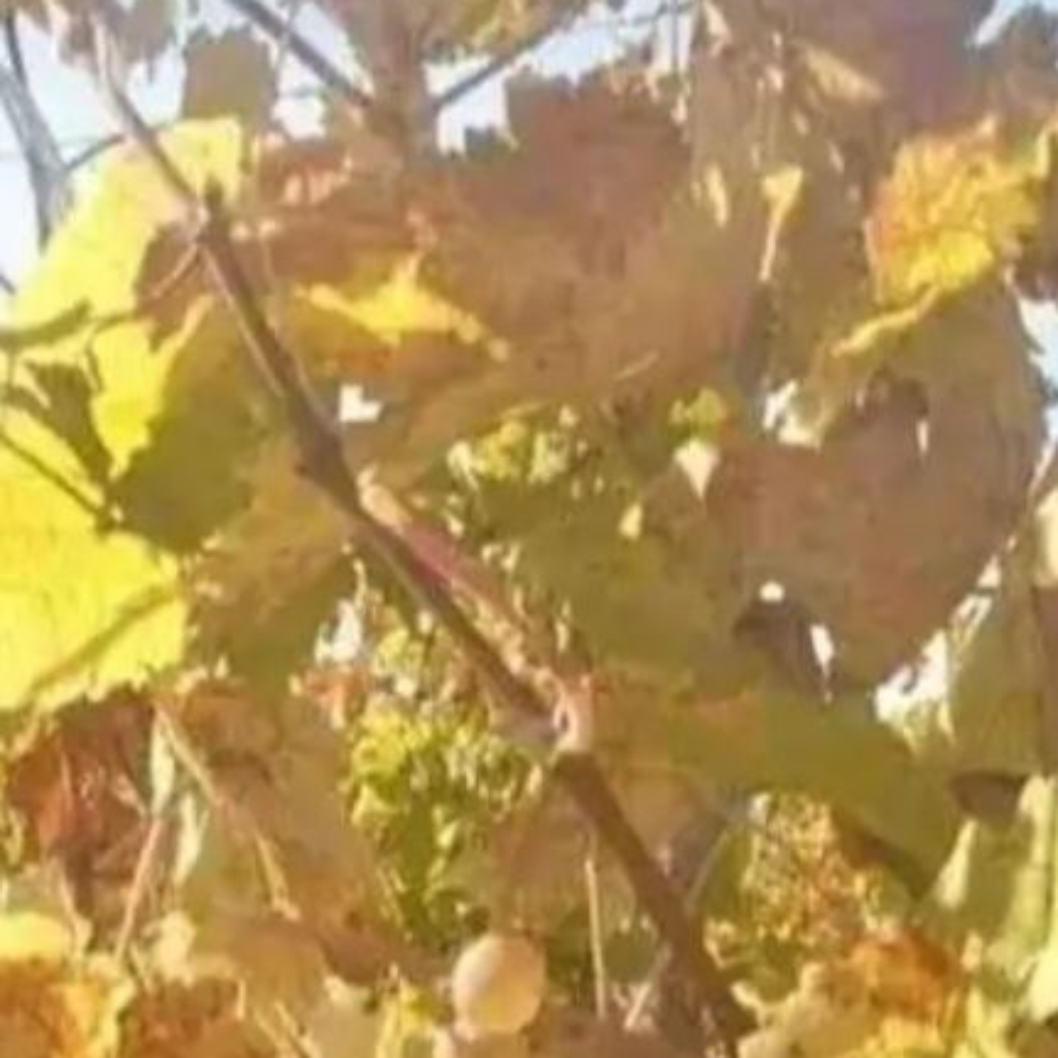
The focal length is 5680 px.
Prompt: Compute the depth of the yellow grape leaf at pixel (101,452) in camera coordinates. Measure in centimeters.
Response: 99.5

Prompt: Quick one: depth of pixel (501,170) in centimeters?
Response: 98.8

Prompt: What is the distance between the camera and pixel (202,467) in centimeters?
Response: 99.2

Prompt: How far back from the lens is pixel (364,239) in centimeters?
Response: 99.0

Prompt: Along the viewing direction, how far away is pixel (997,884) in centimeters?
Response: 92.5

Prompt: How far is the yellow grape leaf at pixel (101,452) to pixel (997,884) in centimeters?
Response: 18.0

